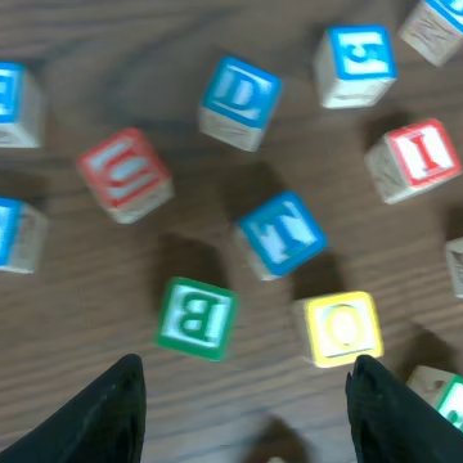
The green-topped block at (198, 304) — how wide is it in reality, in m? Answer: 0.030 m.
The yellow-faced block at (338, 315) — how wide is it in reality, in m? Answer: 0.032 m.
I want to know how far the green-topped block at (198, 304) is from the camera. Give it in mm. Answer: 176 mm.
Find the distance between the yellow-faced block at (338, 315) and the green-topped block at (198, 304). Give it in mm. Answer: 60 mm.
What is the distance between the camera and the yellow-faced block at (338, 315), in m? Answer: 0.180 m.
